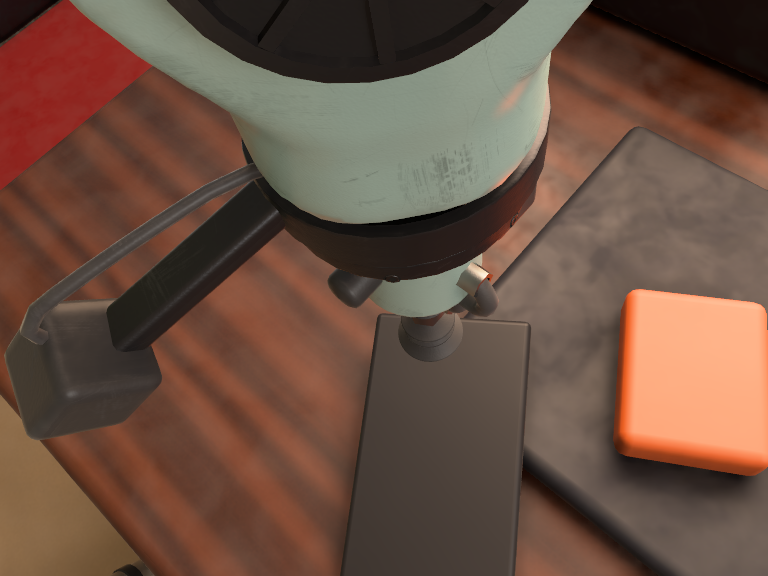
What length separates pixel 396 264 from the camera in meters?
0.146

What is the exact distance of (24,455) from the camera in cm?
127.4

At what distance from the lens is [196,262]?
0.149 m

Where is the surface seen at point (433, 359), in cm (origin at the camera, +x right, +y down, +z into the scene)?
(1.9, 2.7, 25.7)

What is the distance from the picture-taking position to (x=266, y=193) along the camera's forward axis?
5.75 inches

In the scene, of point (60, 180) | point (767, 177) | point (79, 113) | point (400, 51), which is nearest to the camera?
point (400, 51)

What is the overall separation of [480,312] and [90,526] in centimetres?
120.5

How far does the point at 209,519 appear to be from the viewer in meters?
0.436

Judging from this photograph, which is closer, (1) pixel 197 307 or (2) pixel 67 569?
(1) pixel 197 307

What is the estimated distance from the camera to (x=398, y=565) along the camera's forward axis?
1.283 feet

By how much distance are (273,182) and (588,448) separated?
330mm

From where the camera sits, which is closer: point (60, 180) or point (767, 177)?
point (767, 177)

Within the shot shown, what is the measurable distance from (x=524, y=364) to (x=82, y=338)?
12.21 inches

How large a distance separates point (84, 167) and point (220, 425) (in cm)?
27.5

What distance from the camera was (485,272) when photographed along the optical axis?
0.190 metres

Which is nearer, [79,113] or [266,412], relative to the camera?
[266,412]

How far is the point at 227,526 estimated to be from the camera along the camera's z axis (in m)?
0.432

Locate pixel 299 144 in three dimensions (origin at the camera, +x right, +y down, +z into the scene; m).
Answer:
(-0.013, -0.023, 0.107)

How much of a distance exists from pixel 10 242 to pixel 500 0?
1.890 ft

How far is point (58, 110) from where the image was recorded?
139.6 cm

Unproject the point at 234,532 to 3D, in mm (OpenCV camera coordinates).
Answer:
(-94, 154, 430)

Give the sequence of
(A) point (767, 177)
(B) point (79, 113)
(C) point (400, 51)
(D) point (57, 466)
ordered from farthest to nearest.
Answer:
1. (B) point (79, 113)
2. (D) point (57, 466)
3. (A) point (767, 177)
4. (C) point (400, 51)

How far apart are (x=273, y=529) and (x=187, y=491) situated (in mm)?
64
